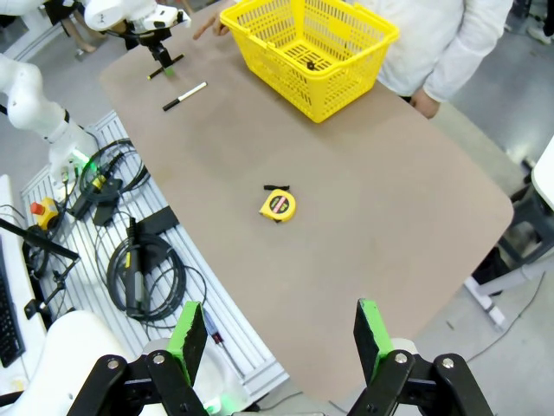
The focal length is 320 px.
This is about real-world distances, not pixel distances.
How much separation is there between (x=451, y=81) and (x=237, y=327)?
0.813 metres

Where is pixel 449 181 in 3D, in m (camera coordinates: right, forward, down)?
(0.361, 0.568, -0.074)

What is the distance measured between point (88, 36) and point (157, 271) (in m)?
3.522

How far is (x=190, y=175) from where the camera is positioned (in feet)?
2.404

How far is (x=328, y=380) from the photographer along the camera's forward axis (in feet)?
1.618

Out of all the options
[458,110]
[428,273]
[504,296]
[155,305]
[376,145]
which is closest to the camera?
[428,273]

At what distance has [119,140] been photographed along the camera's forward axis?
96.3 centimetres

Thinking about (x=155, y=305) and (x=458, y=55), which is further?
(x=155, y=305)

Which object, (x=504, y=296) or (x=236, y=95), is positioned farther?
(x=504, y=296)

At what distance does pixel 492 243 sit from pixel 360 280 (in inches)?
10.73

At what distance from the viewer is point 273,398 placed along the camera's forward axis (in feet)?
3.803

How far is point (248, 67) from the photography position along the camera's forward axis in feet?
2.693

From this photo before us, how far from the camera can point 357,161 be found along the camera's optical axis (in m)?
0.637

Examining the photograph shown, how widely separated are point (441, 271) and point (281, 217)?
1.051 ft

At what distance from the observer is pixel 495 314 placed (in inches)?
48.76

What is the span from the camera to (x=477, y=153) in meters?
1.486

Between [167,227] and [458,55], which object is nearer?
[458,55]

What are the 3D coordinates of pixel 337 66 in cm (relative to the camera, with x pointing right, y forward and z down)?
(12.1, 53.1, -28.0)

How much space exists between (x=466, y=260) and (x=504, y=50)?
2.283 metres

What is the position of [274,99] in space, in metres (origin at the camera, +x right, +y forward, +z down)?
(0.008, 0.757, -0.298)

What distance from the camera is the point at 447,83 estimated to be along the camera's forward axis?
67.1cm

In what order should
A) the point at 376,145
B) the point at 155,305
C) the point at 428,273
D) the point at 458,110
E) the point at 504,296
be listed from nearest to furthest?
the point at 428,273, the point at 376,145, the point at 155,305, the point at 504,296, the point at 458,110

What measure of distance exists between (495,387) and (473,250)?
4.046 feet
